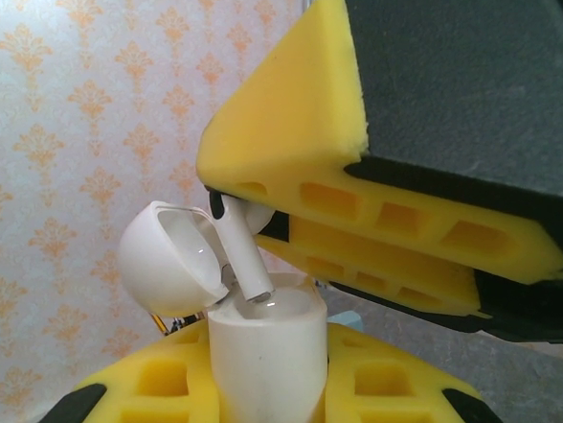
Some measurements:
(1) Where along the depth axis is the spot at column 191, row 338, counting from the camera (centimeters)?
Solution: 7.8 cm
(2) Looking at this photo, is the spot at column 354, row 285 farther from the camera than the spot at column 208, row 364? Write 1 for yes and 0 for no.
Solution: 1
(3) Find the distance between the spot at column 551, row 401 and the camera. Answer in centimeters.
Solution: 48.5 cm
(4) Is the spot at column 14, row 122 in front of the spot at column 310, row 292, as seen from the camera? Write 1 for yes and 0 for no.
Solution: 0
